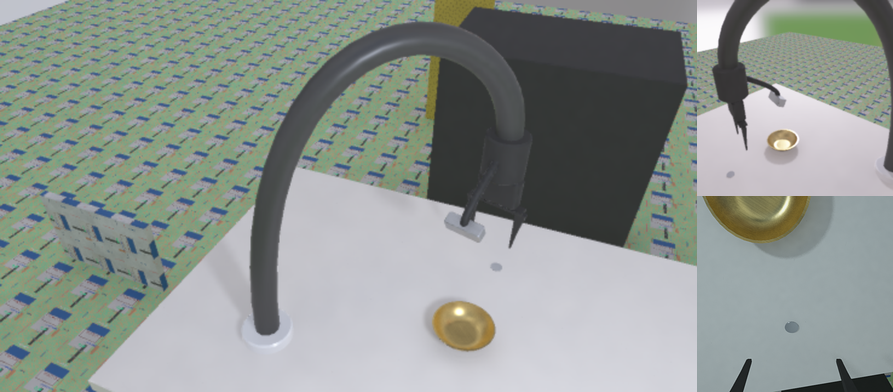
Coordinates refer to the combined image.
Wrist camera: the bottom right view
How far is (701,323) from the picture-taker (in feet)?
0.799

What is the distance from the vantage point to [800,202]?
0.152 metres

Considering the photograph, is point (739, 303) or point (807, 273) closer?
point (807, 273)

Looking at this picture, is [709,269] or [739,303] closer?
[709,269]

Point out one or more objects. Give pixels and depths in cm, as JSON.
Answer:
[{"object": "coin", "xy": [791, 327], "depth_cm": 24.3}]

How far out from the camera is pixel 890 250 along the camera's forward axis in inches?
7.47

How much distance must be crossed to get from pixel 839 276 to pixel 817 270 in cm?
3.3

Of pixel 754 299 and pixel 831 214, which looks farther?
pixel 754 299

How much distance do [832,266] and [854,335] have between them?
0.131 m

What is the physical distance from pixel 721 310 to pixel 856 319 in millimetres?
218

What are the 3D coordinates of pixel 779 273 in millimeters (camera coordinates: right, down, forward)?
(-22, -29, 205)

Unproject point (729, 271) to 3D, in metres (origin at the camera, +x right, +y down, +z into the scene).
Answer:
(-0.092, -0.032, 0.204)

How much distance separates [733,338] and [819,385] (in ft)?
3.453

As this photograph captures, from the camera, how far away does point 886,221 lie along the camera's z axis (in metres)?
0.175

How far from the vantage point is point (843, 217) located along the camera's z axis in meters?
0.174

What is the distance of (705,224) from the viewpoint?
178mm

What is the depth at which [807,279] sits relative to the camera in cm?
20.8

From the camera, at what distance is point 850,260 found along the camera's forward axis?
7.73 inches
